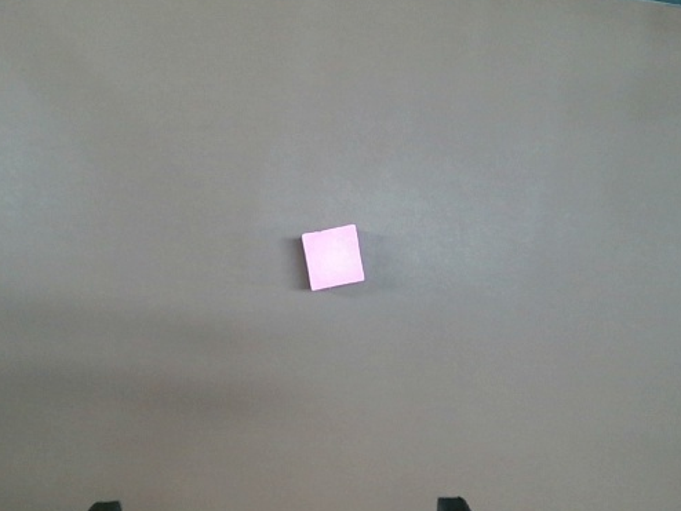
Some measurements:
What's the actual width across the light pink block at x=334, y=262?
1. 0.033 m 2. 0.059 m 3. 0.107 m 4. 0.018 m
2. 0.059 m
